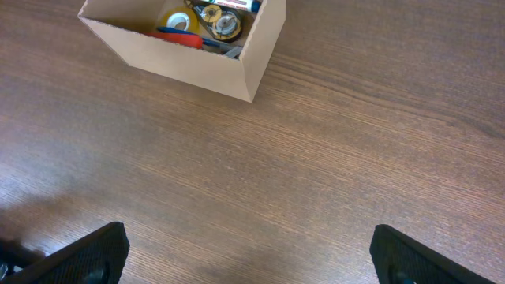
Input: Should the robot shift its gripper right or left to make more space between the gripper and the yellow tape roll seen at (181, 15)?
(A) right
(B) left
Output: (A)
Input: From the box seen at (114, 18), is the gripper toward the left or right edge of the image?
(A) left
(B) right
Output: (B)
